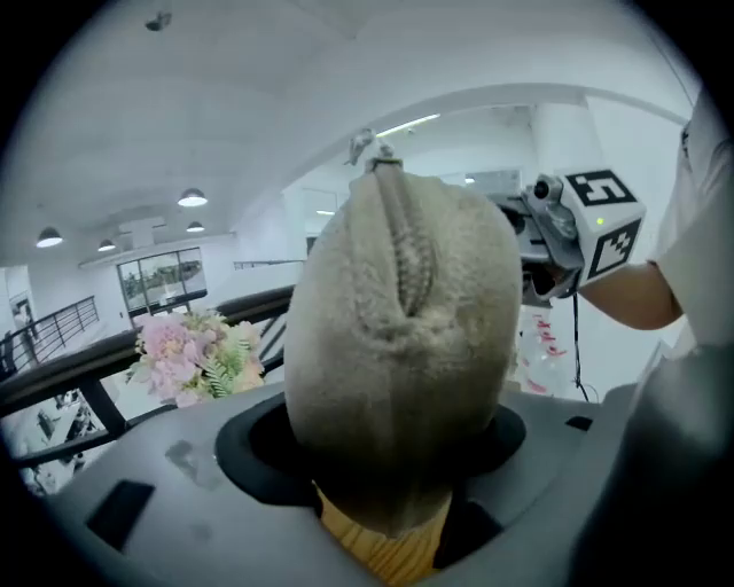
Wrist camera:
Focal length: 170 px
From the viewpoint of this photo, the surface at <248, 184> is 275.9 cm away.
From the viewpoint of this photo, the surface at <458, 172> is 224.9 cm away.
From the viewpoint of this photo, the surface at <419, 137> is 231.8 cm away.
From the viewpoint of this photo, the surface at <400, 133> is 244.8 cm away.
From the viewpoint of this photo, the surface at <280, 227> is 278.5 cm away.
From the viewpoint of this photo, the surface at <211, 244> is 456.0 cm away.
